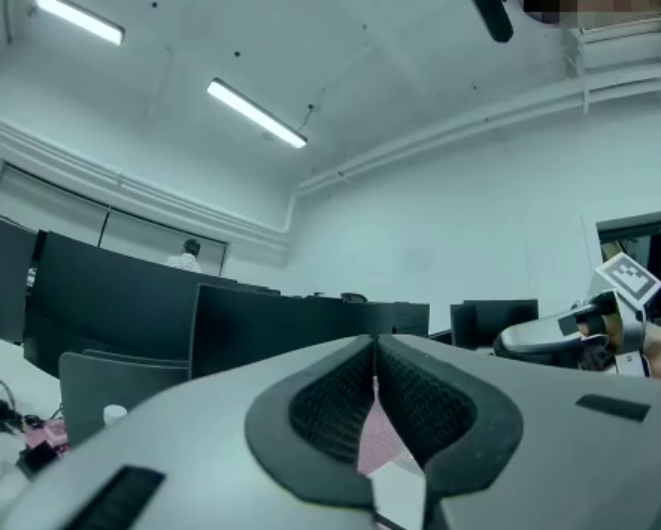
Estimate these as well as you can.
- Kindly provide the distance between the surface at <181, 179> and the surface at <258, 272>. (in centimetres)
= 168
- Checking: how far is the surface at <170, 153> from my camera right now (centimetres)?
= 234
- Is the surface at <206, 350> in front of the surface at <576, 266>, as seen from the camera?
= Yes.
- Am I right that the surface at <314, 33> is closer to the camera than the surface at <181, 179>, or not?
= Yes.
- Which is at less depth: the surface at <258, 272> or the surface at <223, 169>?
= surface at <223, 169>
